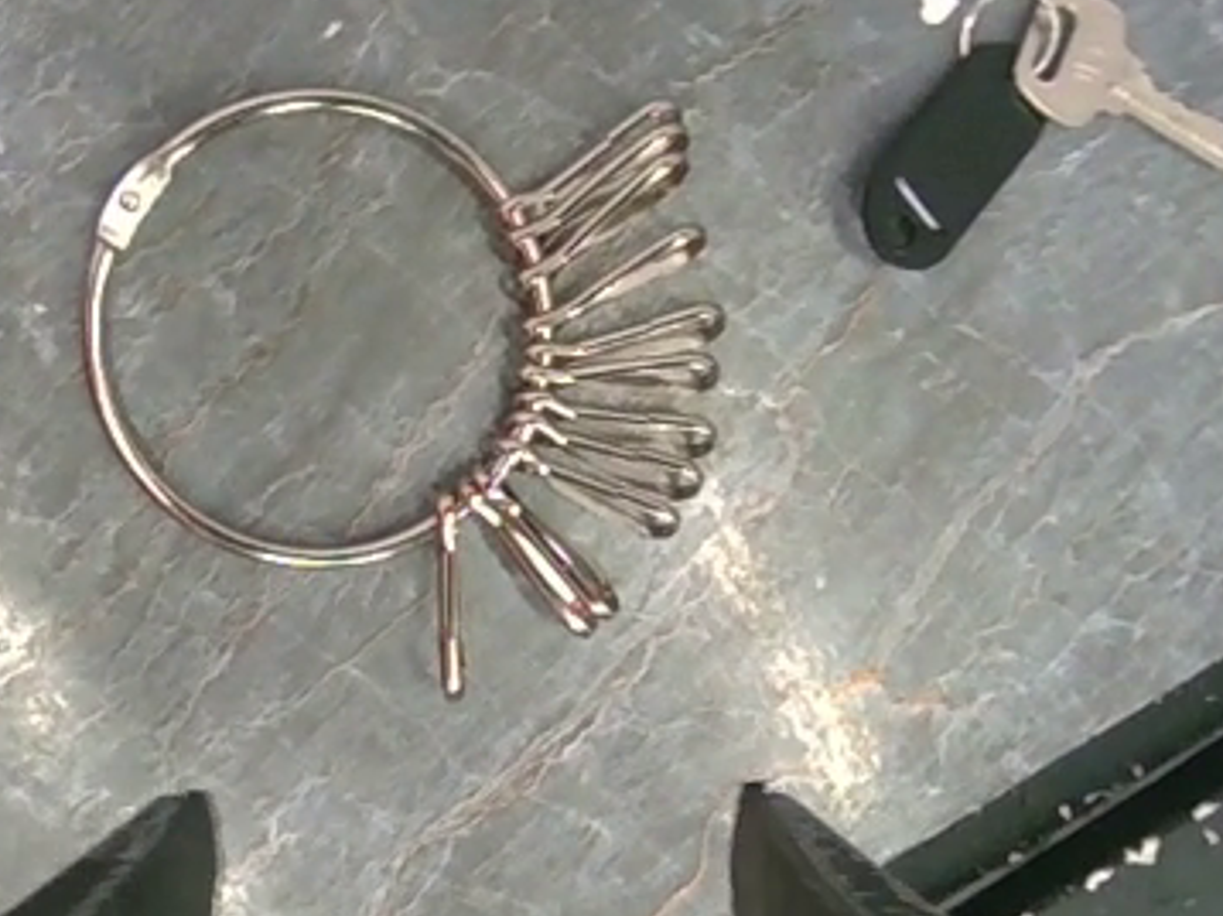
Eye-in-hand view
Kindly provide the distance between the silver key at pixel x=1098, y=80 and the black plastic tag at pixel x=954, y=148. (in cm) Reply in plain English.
The silver key at pixel x=1098, y=80 and the black plastic tag at pixel x=954, y=148 sit about 3.3 centimeters from each other.
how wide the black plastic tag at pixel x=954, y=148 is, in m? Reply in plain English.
The black plastic tag at pixel x=954, y=148 has a width of 0.021 meters.
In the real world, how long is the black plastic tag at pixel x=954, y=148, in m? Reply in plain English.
The longest visible dimension of the black plastic tag at pixel x=954, y=148 is 0.043 meters.
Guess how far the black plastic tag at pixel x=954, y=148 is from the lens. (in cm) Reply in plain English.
From the lens, the black plastic tag at pixel x=954, y=148 is about 27.4 centimeters away.
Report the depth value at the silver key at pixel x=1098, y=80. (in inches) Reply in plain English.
The z-distance from the camera to the silver key at pixel x=1098, y=80 is 11.0 inches.
